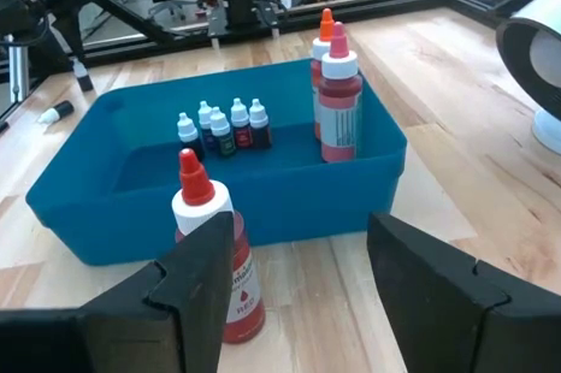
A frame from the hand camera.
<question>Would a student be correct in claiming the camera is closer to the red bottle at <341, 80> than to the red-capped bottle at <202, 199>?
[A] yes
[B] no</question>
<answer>B</answer>
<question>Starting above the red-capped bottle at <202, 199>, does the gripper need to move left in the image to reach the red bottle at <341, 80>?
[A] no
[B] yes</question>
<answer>A</answer>
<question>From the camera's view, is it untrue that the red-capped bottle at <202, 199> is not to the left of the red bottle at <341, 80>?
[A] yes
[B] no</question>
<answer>A</answer>
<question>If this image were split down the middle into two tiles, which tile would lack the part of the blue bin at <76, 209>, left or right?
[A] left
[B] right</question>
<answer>B</answer>
